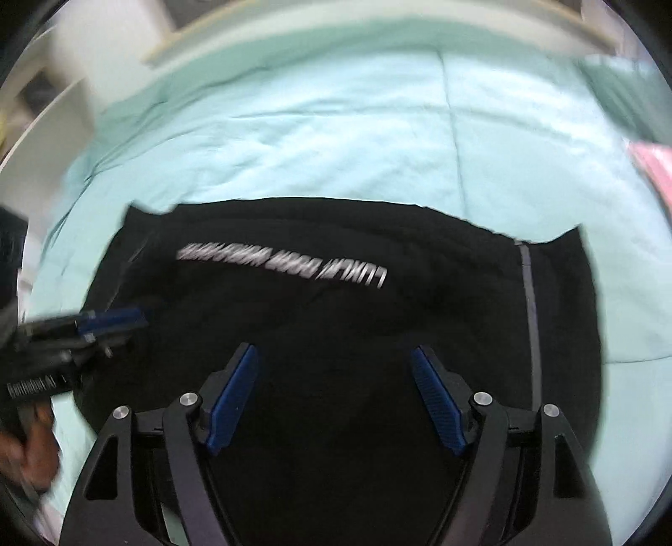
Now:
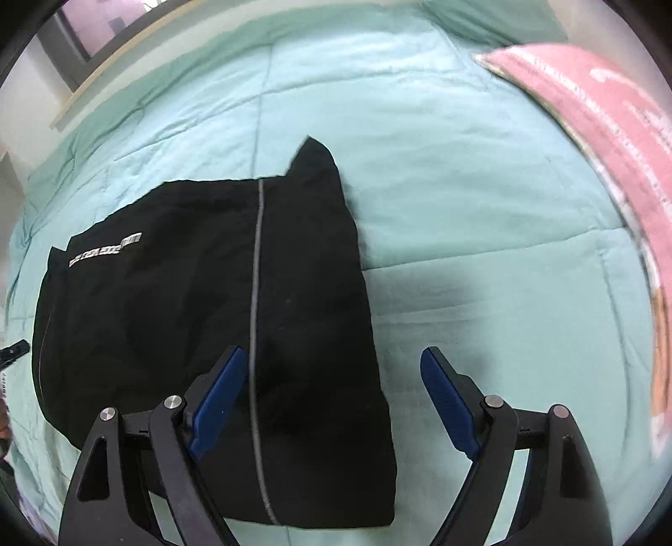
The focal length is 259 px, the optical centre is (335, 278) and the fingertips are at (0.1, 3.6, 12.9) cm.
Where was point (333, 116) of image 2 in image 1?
[541, 177]
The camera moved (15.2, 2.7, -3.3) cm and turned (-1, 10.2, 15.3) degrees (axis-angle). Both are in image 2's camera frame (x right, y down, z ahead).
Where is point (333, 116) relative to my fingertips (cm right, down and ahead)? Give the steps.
In image 1: (541, 177)
Lens distortion: too large to triangulate
Depth ≈ 26.1 cm
Right of the camera ≈ -0.3 cm
Down from the camera ≈ -19.1 cm
From the fingertips = (right, down, depth) - fingertips = (-0.3, -19.1, 26.1) - (0.1, 3.6, 12.9) = (-0.4, -22.7, 13.2) cm
Would closing now pinch that exact spot? no
